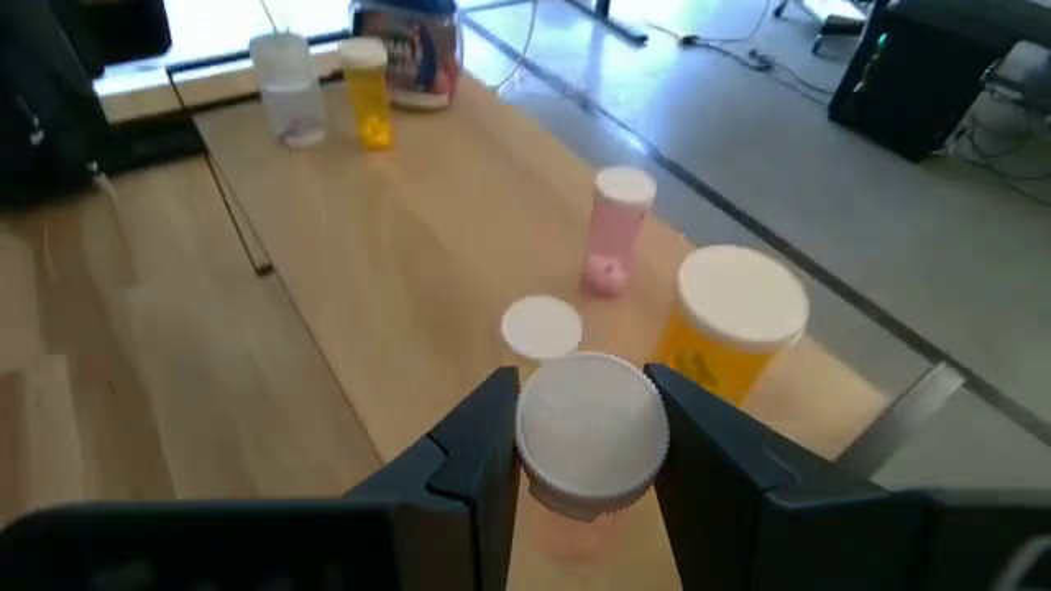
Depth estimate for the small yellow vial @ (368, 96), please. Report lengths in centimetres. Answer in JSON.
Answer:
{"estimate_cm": 31.4}
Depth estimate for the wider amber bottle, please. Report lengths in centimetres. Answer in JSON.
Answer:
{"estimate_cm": 17.1}
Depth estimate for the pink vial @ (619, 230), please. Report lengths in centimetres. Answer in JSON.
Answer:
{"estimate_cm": 23.4}
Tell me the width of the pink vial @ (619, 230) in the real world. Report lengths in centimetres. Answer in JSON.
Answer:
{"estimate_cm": 2.2}
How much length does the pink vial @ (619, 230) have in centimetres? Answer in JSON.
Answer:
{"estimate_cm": 6.4}
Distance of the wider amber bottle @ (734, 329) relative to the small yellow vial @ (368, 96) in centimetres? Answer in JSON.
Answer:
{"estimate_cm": 25.2}
